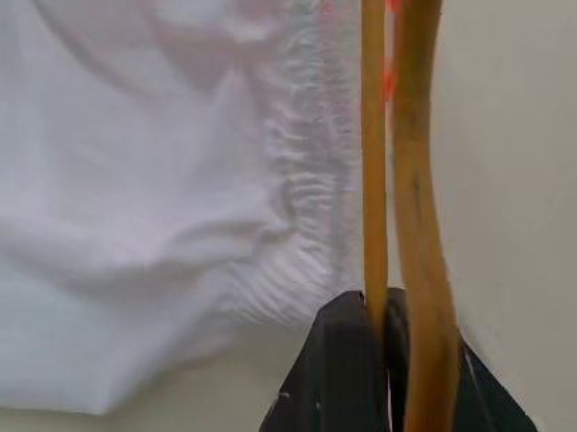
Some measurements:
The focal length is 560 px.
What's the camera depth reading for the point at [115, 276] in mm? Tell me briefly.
Approximately 152 mm.
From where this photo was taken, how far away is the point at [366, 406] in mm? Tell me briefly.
I'd say 62 mm.
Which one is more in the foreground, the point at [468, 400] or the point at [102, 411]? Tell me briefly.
The point at [468, 400].
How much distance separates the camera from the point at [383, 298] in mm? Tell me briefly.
Depth: 80 mm.
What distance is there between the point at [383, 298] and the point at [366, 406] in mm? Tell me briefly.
Just about 21 mm.
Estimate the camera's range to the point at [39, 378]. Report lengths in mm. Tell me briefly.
Roughly 142 mm.
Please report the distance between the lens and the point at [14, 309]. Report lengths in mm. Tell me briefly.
Close to 147 mm.
